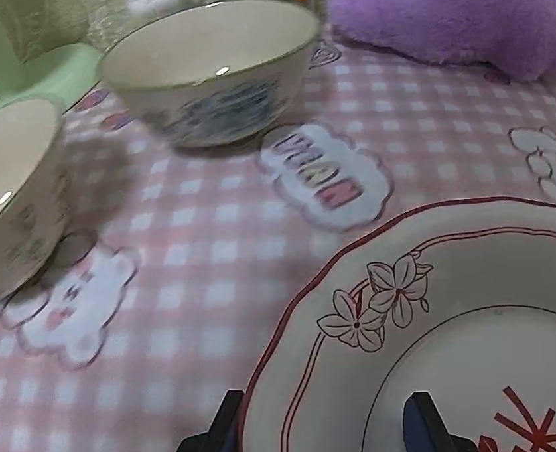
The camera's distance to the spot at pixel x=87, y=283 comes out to eight inches.
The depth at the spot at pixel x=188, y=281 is seven inches.
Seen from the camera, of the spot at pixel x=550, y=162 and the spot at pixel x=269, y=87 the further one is the spot at pixel x=550, y=162.
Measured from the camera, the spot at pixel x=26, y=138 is eight inches away.
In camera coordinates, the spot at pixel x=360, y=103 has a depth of eleven inches.
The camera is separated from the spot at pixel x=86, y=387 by six inches.
